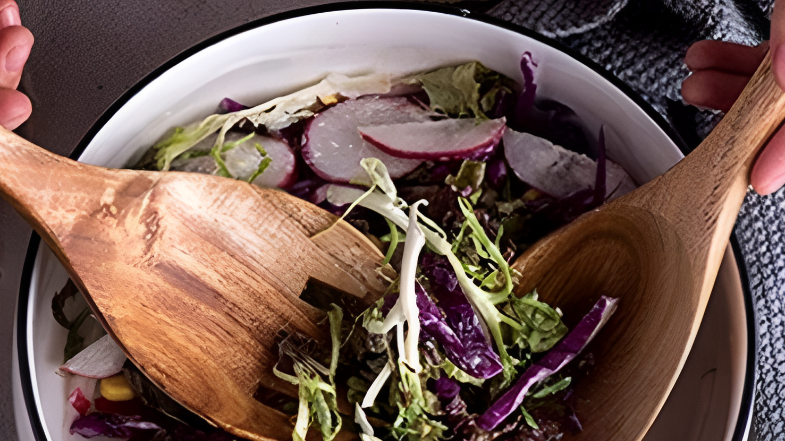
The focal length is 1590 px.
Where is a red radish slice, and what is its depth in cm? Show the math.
Location: (437, 138)
Edges: (365, 139), (500, 137)
Apparent span = √((500 - 365)² + (139 - 137)²) = 135 px
True span ≈ 4.5 cm
Depth = focal length × true span / apparent span = 1590 × 4.5 / 135 = 53.0 cm
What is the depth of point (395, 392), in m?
0.490
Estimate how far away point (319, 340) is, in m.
0.517
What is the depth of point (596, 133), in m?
0.530
